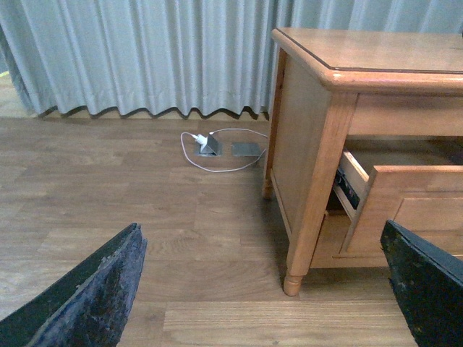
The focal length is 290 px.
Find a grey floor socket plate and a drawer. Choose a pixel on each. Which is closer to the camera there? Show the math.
Grey floor socket plate: pixel (240, 148), depth ≈ 125.3 cm
Drawer: pixel (407, 182), depth ≈ 33.8 cm
Compare the depths: 33.8 < 125.3
Closer: drawer
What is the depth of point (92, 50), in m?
1.300
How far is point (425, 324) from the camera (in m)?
0.079
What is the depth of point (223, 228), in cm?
85.1
